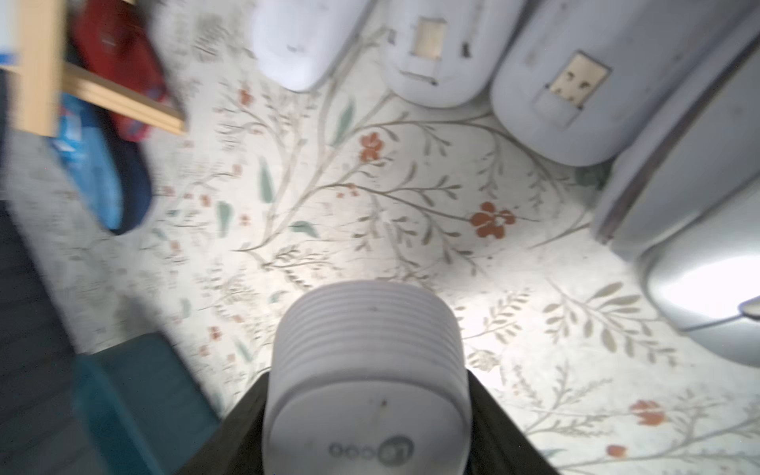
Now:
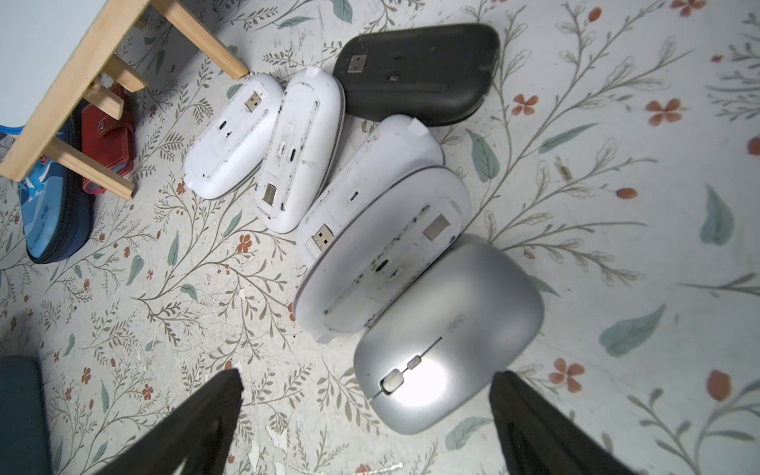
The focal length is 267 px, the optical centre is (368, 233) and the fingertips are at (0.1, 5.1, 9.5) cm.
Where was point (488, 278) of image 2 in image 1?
out of view
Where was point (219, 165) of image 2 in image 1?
[314, 20]
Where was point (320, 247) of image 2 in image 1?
[572, 100]
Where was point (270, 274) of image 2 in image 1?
[428, 180]
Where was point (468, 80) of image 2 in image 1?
out of view
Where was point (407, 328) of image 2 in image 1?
out of view
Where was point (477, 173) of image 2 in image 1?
out of view
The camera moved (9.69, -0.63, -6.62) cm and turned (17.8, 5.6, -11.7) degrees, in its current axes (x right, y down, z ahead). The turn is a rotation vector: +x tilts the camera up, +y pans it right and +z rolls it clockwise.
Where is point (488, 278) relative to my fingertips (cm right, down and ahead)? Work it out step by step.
Match in image 1: out of view, so can't triangulate
Depth ≈ 13.5 cm
Right of the camera ≈ 6.1 cm
Down from the camera ≈ 2.1 cm
Offset = (right, down, depth) - fingertips = (6.1, 2.1, 13.5) - (0.1, 5.1, 9.5) = (6.0, -3.0, 4.0) cm
Between the fingers? no
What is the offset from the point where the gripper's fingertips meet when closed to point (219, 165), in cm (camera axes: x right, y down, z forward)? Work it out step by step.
Match in image 1: (314, 20)
Lens distortion: small
With the camera's turn undone = (314, 20) rotated by (-17.8, -5.6, 11.7) degrees = (328, 122)
Disparity in x = 328 - 219 = 109 px
Pixels from centre = 328 - 368 = -40 px
Depth = (focal length × move right - pixels from centre × move ahead) / disparity = (267 × 9.69 - (-40) × (-6.62)) / 109 = (2587.23 - 264.8) / 109 = 2322.43 / 109 = 21.3 cm
Right of the camera ≈ -11.9 cm
Down from the camera ≈ -5.0 cm
Offset = (right, down, depth) - fingertips = (-11.9, -5.0, 21.3) - (0.1, 5.1, 9.5) = (-12.0, -10.1, 11.8) cm
Between the fingers? no
